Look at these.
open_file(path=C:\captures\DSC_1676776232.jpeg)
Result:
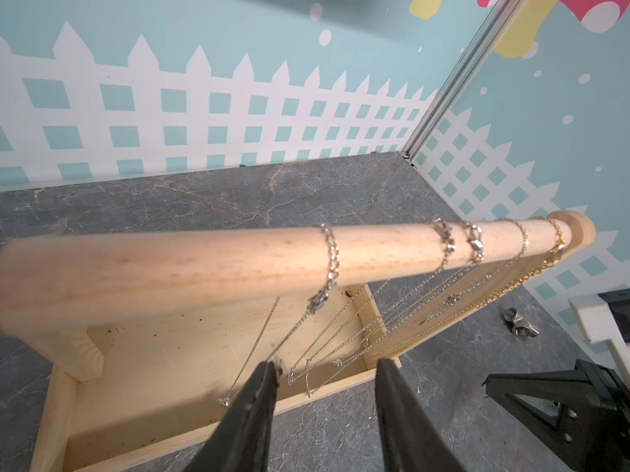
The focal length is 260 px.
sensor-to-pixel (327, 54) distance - 16.3 inches
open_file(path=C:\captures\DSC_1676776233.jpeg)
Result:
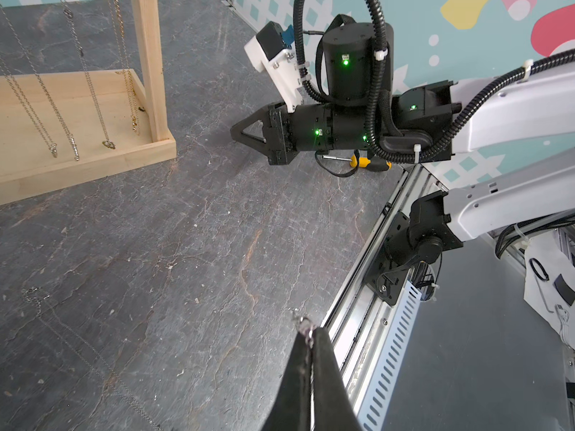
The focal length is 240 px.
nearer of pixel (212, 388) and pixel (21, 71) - pixel (212, 388)
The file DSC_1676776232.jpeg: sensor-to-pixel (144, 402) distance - 9.2 inches
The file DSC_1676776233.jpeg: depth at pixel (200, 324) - 12.6 inches
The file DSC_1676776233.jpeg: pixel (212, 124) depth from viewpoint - 18.3 inches
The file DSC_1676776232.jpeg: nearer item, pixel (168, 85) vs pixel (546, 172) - pixel (168, 85)
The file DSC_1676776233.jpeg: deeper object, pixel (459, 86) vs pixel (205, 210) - pixel (205, 210)
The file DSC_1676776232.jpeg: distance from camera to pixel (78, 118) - 12.2 inches
